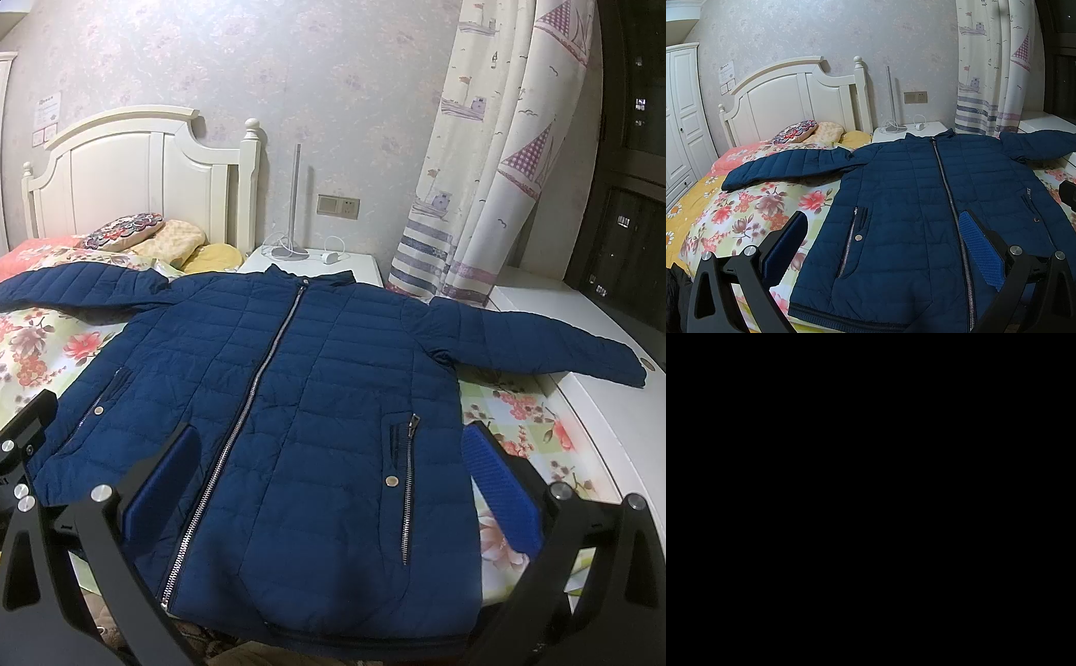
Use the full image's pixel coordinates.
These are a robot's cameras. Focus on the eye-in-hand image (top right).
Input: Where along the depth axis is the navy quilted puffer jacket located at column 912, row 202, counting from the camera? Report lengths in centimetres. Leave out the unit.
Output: 35.4
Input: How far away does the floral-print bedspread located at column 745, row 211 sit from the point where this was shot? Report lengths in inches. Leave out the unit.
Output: 14.2
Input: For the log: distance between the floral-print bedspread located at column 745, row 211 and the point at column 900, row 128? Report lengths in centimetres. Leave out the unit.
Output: 111.3
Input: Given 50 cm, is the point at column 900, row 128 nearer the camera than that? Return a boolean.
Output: False
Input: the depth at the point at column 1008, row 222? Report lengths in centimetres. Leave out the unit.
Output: 24.1
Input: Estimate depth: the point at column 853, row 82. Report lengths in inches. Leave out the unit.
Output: 47.0
